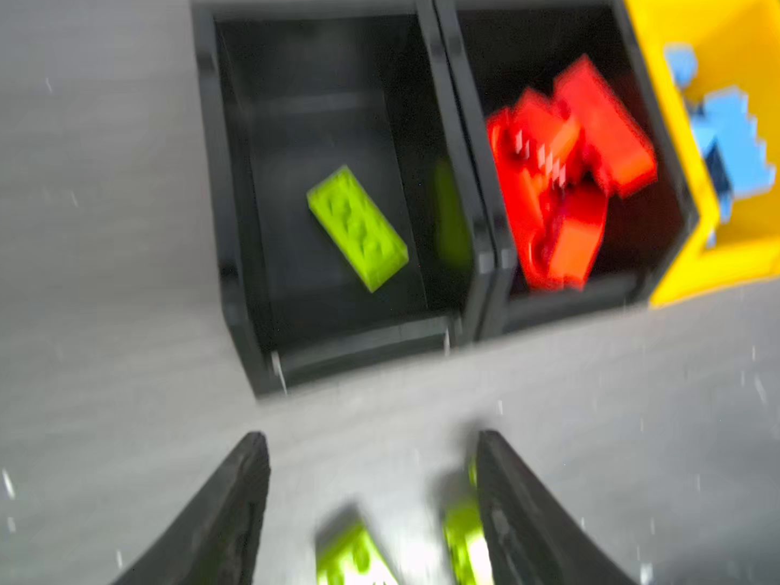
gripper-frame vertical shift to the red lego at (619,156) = up: 1.7 in
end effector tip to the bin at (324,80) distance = 8.1 in
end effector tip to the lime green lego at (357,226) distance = 5.7 in
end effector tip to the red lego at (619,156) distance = 7.4 in
